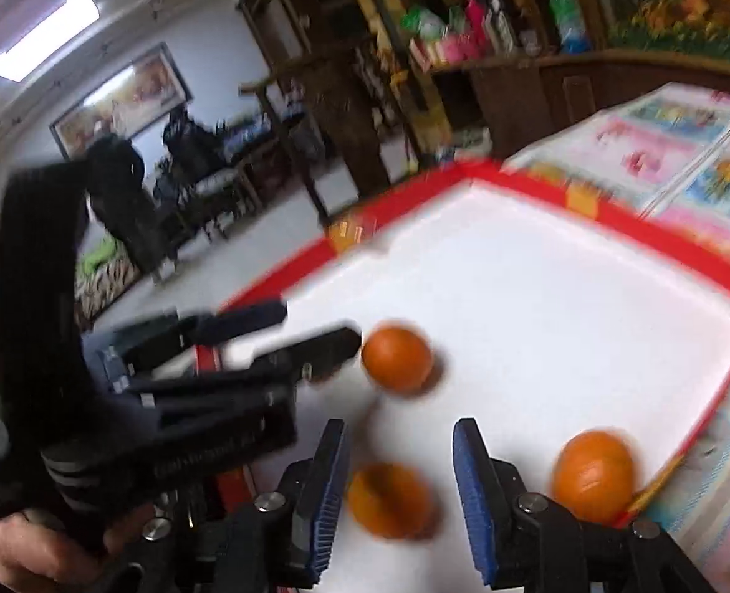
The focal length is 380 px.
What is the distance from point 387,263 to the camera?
27.4 centimetres

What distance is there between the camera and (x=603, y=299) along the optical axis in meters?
0.174

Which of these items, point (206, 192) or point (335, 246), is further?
point (206, 192)

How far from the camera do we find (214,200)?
3352 millimetres

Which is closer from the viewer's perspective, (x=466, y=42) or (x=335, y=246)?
(x=335, y=246)

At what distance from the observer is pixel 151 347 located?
15.3cm

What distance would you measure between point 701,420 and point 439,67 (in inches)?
76.10

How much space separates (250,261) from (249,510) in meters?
2.699

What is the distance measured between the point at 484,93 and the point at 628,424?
65.73 inches

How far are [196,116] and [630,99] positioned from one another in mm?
4631

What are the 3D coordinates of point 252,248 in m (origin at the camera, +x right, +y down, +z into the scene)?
(-0.869, -0.380, 2.861)

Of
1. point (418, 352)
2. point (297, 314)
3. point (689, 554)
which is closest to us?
point (689, 554)

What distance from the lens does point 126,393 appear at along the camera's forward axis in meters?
0.105

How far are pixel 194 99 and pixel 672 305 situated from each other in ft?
16.953

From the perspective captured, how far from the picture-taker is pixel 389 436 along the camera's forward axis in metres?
0.166

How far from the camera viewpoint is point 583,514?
8.7 centimetres

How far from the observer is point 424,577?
0.112m

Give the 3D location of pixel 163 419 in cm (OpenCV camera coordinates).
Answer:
(-5.6, 3.2, 9.1)

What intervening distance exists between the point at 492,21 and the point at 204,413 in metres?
1.879

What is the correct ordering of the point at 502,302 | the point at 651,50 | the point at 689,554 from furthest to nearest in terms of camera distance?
the point at 651,50
the point at 502,302
the point at 689,554

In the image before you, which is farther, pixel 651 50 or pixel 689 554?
pixel 651 50

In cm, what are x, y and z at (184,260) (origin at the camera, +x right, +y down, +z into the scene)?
(-179.5, -39.2, 351.1)

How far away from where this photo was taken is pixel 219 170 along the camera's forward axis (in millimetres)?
3222
